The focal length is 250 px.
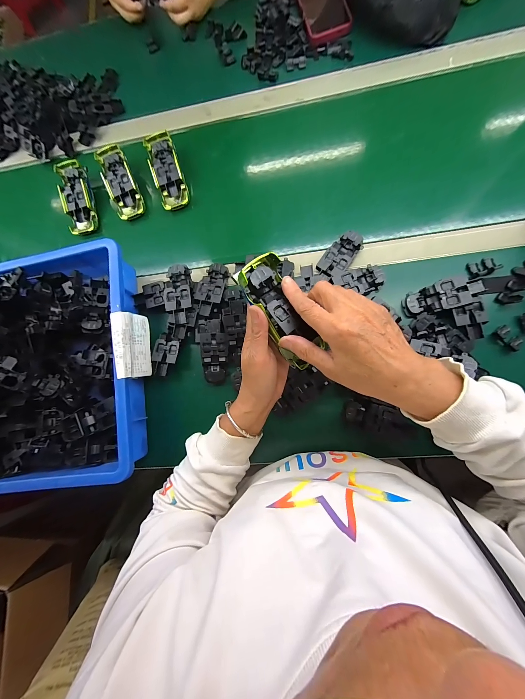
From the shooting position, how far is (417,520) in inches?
8.37

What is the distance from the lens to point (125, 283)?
1.312 ft

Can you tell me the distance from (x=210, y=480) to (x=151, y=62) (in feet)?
2.79

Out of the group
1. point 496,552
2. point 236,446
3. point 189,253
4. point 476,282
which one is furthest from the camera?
point 189,253

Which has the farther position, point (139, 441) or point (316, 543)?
point (139, 441)

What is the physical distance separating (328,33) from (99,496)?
1.63 meters

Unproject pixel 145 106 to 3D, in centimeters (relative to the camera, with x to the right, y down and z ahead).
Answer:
(-24.9, -51.8, 52.3)

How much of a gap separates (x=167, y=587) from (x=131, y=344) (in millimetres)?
299

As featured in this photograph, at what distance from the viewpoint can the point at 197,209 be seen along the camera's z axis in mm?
484

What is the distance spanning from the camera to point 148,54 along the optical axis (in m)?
0.54

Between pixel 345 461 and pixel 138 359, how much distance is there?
1.127ft

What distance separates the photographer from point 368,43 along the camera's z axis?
1.533 ft

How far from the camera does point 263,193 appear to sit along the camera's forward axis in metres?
0.47

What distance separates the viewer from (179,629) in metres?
0.17

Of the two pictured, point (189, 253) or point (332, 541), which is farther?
point (189, 253)

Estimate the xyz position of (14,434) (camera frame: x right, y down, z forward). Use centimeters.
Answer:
(-38.8, 13.3, 38.5)

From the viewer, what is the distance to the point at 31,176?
2.308 feet

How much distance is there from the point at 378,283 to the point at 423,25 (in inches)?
18.14

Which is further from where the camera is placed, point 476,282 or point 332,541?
point 476,282

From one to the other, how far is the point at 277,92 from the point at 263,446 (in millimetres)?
652

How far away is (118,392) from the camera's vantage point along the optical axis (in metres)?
0.35

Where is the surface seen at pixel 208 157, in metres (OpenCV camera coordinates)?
(-0.106, -0.379, 0.484)

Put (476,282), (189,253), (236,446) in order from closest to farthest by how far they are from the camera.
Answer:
(236,446)
(476,282)
(189,253)
